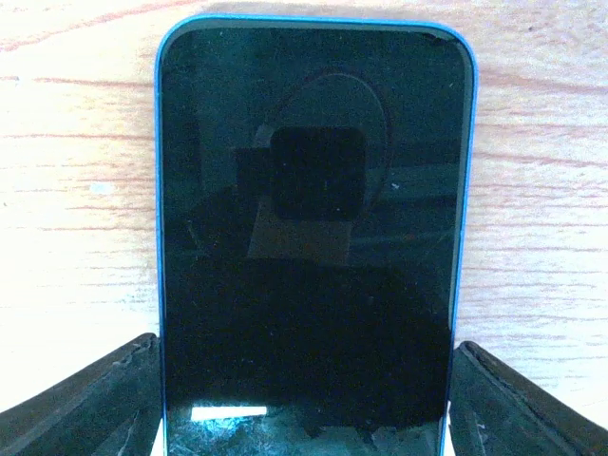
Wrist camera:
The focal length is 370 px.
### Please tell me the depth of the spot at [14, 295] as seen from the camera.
Somewhere near 4 inches.

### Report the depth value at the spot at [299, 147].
The depth is 3 inches.

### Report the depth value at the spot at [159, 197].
About 3 inches.

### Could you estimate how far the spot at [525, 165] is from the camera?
That's 4 inches.

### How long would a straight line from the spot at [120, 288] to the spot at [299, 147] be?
2 inches

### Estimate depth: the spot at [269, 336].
3 inches, roughly.

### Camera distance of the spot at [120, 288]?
The spot at [120, 288] sits about 4 inches away.

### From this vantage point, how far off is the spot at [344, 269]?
Estimated at 3 inches.

